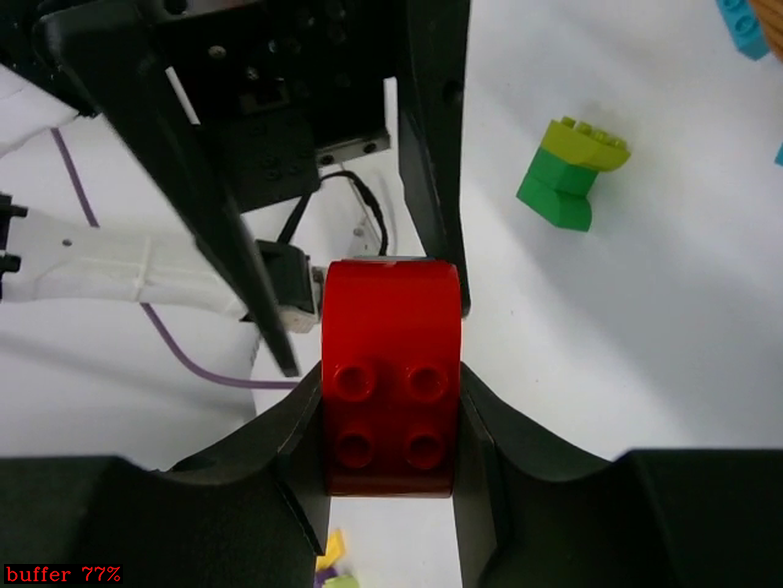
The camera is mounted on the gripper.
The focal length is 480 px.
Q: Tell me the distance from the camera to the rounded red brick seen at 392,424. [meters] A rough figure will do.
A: About 0.11 meters.
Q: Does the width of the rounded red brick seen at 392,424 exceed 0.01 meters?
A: yes
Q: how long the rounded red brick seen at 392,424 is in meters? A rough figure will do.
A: 0.06 meters or so.
